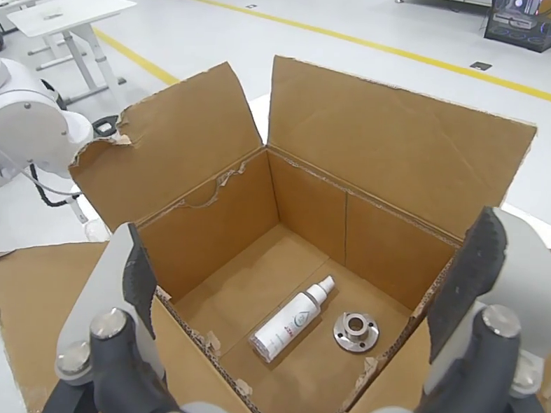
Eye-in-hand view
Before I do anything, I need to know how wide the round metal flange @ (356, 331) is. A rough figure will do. I'd put it at 2 inches.
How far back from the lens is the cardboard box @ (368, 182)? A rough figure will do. Maybe 15 inches.
